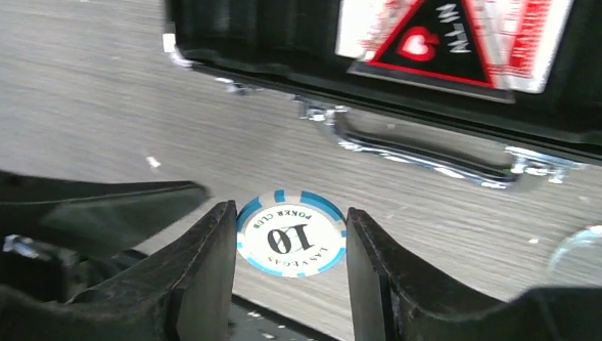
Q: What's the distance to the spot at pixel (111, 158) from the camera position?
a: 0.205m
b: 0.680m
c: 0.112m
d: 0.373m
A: d
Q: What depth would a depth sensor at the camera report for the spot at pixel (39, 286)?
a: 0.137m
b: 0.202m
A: b
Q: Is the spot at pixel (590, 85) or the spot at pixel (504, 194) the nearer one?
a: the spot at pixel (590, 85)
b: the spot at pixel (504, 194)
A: a
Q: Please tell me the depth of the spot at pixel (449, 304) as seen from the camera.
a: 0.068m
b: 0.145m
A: a
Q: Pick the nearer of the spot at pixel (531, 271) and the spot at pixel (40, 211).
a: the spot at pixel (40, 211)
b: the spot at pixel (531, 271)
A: a
